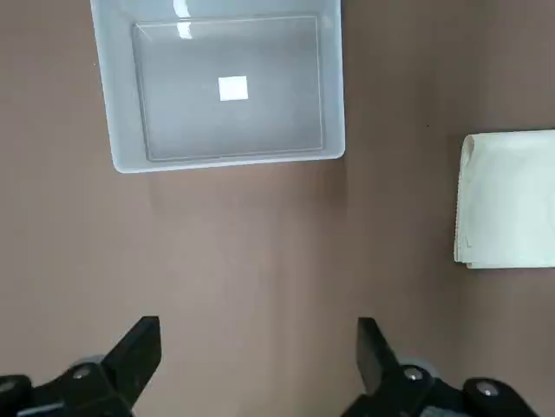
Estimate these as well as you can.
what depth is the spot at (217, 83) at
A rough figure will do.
55 cm
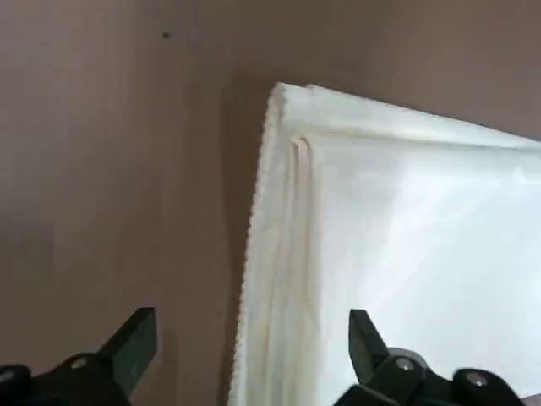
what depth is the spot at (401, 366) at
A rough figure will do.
9 cm
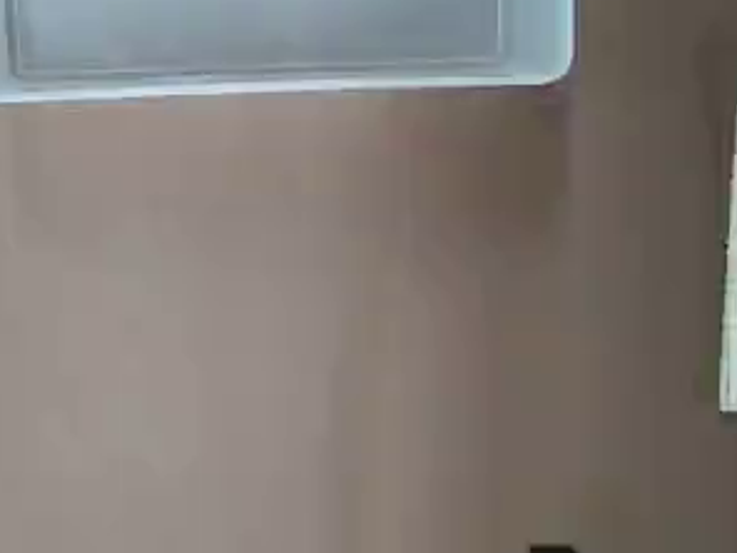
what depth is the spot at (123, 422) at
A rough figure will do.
60 cm
